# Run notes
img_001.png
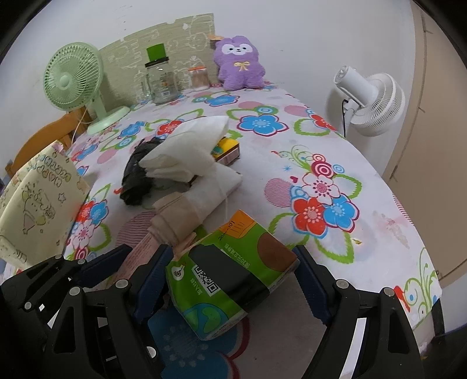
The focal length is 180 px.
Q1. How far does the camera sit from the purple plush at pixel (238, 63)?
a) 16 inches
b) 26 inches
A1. a)

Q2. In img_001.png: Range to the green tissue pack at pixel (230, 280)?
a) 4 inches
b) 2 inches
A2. a)

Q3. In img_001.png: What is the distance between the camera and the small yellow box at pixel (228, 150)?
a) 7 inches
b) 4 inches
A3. a)

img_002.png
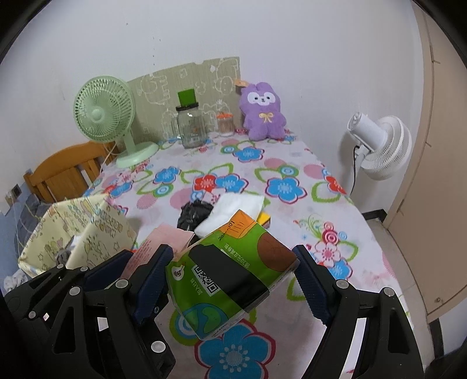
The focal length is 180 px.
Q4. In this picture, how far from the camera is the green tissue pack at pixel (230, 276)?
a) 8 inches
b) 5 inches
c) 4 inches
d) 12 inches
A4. c)

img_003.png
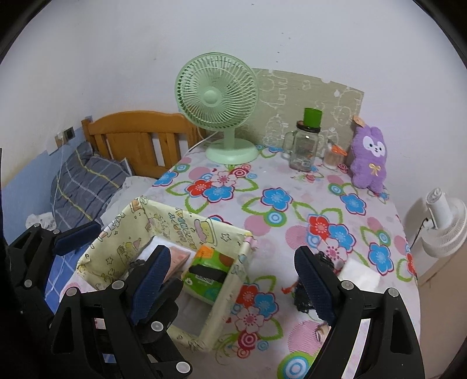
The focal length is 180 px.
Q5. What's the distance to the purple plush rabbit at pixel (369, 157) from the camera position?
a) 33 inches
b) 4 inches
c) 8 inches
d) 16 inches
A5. d)

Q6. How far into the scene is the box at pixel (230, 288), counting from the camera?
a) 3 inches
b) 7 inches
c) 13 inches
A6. b)

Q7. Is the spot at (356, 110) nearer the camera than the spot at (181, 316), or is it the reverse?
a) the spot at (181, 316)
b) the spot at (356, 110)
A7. a)

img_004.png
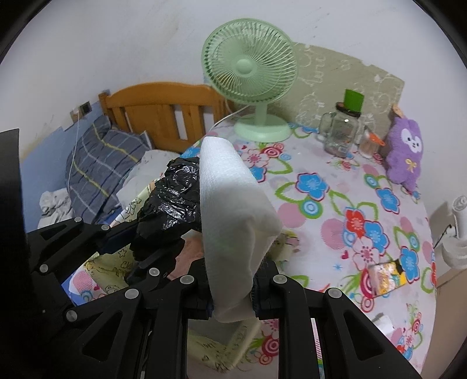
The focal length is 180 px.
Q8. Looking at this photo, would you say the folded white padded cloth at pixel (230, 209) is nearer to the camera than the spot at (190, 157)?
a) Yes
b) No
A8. a)

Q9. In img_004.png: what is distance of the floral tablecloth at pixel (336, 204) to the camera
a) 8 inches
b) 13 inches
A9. b)

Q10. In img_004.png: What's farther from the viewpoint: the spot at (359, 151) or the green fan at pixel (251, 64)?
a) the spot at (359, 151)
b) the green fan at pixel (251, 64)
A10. a)

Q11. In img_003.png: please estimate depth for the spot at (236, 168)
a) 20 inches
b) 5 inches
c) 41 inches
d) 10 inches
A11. a)

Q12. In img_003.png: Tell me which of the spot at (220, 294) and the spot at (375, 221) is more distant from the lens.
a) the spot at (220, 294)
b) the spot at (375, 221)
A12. b)

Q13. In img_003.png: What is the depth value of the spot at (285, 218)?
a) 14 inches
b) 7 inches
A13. a)

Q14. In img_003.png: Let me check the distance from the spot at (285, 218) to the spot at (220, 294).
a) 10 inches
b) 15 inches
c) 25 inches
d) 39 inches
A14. a)

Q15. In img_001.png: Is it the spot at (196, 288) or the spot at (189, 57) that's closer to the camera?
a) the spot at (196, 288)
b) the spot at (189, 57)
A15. a)

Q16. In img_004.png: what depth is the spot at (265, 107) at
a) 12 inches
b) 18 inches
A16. b)

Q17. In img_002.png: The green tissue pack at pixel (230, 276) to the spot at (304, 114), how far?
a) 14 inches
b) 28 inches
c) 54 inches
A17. b)

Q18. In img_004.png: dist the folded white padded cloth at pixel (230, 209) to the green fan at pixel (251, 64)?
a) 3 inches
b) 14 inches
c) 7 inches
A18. b)

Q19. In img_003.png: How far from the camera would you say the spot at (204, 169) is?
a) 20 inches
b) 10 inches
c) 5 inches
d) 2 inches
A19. a)

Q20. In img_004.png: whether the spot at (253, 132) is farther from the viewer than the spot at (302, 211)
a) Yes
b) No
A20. a)

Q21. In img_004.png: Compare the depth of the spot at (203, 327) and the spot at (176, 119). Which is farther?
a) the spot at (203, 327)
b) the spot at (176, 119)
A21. b)

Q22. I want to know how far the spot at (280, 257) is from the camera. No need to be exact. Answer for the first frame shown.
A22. 4 inches.

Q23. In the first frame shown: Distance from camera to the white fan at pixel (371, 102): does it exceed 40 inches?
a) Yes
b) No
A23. b)

